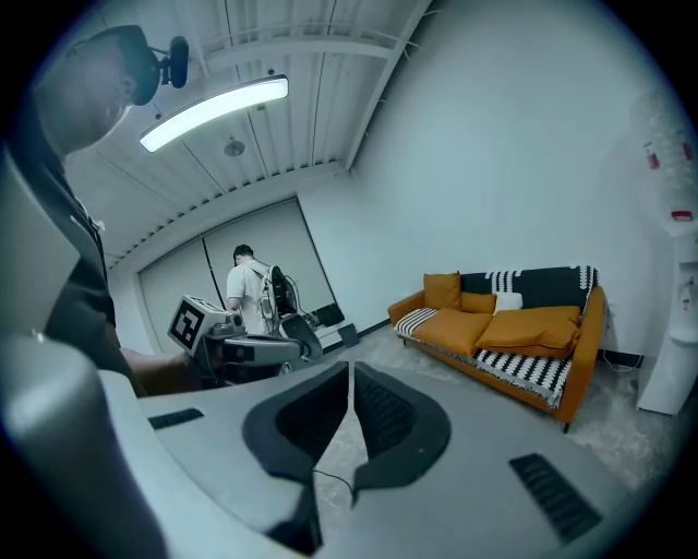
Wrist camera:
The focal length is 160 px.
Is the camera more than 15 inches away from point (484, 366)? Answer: yes
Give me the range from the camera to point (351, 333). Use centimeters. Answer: 238.7 centimeters
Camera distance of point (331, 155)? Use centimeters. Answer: 230.9 centimeters
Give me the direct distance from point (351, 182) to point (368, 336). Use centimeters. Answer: 259.2 centimeters
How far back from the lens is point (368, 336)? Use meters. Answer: 2.531 meters
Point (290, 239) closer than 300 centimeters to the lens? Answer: yes
